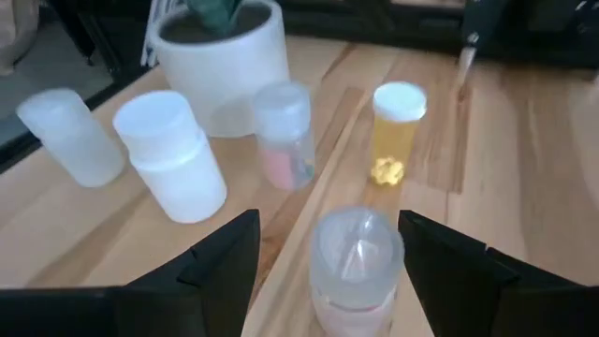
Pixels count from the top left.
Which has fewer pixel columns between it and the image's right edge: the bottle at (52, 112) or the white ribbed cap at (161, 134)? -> the white ribbed cap
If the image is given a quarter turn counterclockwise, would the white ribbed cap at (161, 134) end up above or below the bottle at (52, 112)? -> above
